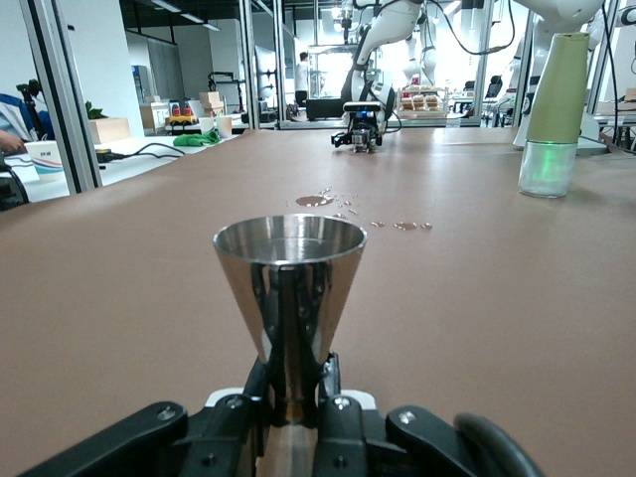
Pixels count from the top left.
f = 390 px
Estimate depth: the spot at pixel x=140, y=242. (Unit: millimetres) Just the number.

459

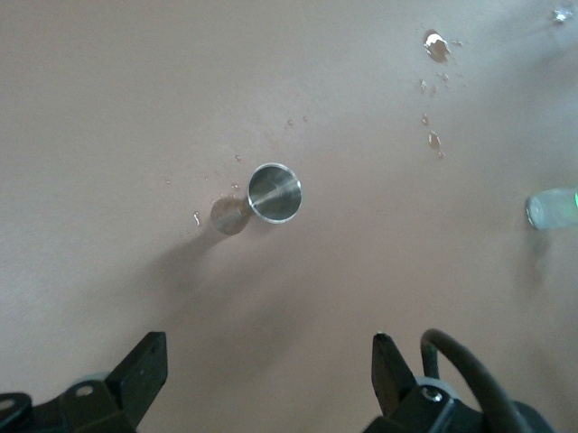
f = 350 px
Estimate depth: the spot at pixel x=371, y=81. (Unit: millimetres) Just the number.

516

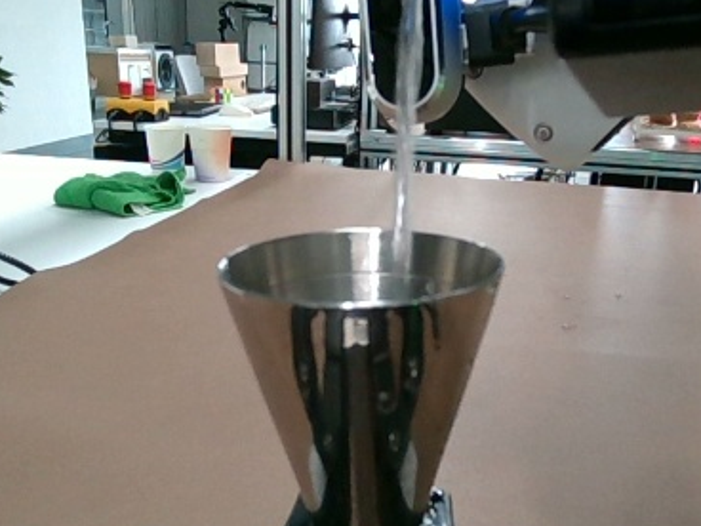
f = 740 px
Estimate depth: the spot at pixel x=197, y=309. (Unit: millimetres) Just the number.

627

